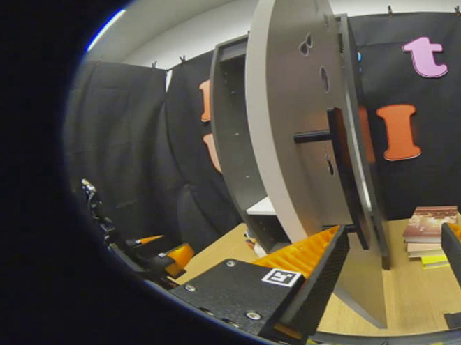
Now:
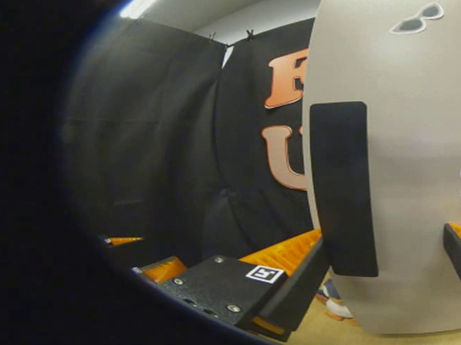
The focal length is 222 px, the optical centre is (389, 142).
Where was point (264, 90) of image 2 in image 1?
[199, 108]
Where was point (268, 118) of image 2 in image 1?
[205, 128]
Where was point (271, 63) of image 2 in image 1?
[201, 86]
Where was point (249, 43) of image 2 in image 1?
[182, 68]
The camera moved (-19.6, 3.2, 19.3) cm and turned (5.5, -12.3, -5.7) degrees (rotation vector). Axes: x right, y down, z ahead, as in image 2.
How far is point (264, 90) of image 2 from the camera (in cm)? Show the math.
Match in image 1: (199, 108)
Lens distortion: too large to triangulate
Depth ≈ 75.3 cm
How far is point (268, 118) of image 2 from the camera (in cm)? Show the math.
Match in image 1: (205, 128)
Lens distortion: too large to triangulate
Depth ≈ 75.9 cm
